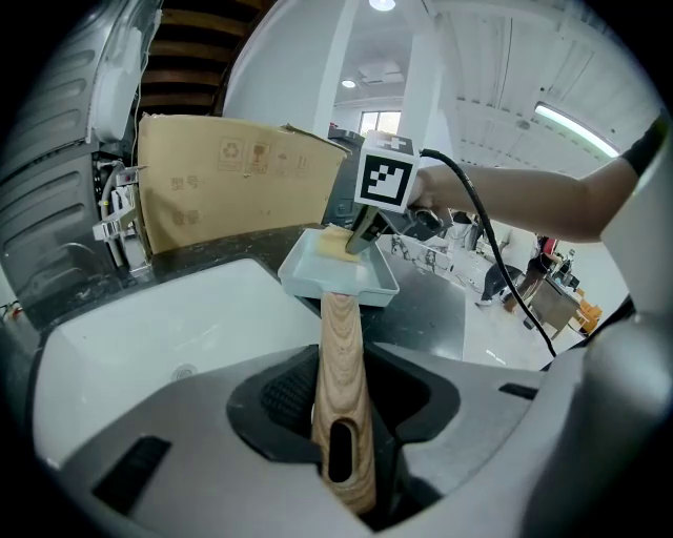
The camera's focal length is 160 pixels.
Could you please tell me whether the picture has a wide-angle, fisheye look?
Yes, the view is strongly curved and has dark, rounded corners.
Along the optical axis, what's the offset from the wooden handle seen at (340, 368) to the sponge seen at (334, 243)? Measure in cm.
21.0 cm
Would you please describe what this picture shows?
A gripper holds a wooden handle beside a white sink, while a person's arm reaches in with a device bearing a black-and-white marker cube over a pale tray with a yellow sponge-like item.
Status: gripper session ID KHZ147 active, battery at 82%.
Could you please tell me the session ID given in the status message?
The session ID is KHZ147.
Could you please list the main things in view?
Wooden handle, white sink, cardboard box, pale tray, yellow sponge-like item, marker cube, black cable, person's arm
